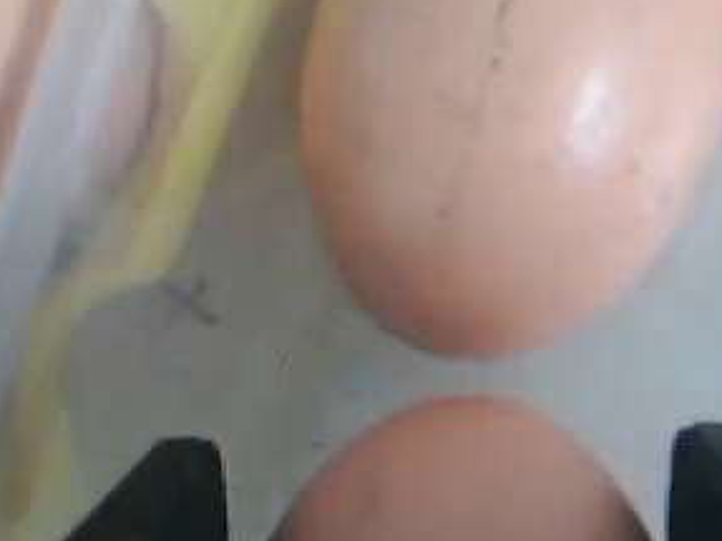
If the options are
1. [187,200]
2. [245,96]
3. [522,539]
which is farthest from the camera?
[245,96]

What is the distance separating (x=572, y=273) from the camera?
116mm

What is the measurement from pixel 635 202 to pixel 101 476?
0.091 metres

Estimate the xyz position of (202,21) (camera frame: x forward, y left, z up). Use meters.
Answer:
(0.128, 0.016, 0.026)

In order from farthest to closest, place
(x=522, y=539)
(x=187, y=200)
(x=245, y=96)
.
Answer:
(x=245, y=96)
(x=187, y=200)
(x=522, y=539)

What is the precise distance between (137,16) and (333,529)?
5.2 cm

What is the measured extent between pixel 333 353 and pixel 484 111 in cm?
5.9

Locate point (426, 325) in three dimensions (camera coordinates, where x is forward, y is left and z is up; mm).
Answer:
(121, -6, -5)

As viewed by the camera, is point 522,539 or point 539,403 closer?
point 522,539

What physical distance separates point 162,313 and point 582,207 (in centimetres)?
7.4

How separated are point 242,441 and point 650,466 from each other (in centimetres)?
5.3

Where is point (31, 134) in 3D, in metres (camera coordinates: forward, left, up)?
(0.111, 0.029, 0.012)

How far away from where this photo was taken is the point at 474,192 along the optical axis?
0.366 ft

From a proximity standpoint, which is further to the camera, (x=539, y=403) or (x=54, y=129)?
(x=539, y=403)

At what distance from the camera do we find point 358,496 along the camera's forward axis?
4.34 inches

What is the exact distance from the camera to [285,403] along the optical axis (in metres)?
0.163

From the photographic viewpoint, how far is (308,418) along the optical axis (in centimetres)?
16.2

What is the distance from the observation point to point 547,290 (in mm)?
116

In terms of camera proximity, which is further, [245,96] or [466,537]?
[245,96]

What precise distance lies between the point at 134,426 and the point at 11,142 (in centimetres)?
6.4

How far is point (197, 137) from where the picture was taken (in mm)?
134

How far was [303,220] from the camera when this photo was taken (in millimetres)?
163

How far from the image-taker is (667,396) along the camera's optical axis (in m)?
0.147
